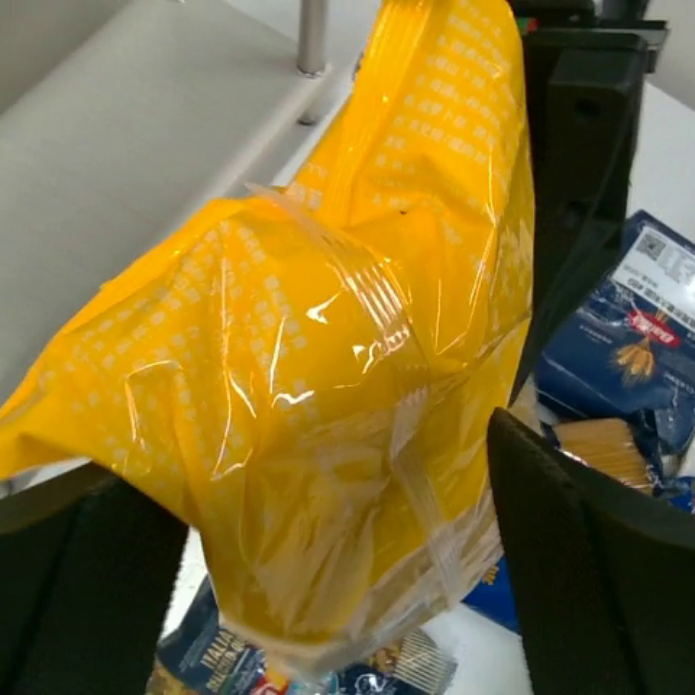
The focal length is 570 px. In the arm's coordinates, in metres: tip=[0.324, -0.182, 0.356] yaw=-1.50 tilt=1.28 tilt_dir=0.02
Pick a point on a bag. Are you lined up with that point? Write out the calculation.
Bag: at (294, 372)
Spot straight below the gripper: (343, 416)
Gap right in the image ~ -0.012 m
Gap up in the image ~ -0.005 m, after correcting for the viewing angle (in raw pixels, the point is above the landing spot)
Image right, in the arm's axes = (cos(yaw), sin(yaw)) = (cos(-1.50), sin(-1.50)) = (0.071, -0.997)
Image up, in the arm's axes = (-sin(yaw), cos(yaw)) = (0.997, 0.071)
Move = gap right * image right + gap up * image up = -0.012 * (0.071, -0.997) + (-0.005) * (0.997, 0.071) = (-0.006, 0.012) m
New position = tip + move = (0.324, -0.182) + (-0.006, 0.012) = (0.318, -0.170) m
Distance to move = sqrt((-0.006)**2 + 0.012**2) = 0.013 m
Lined up (within 0.02 m)? 0.013 < 0.02, so yes
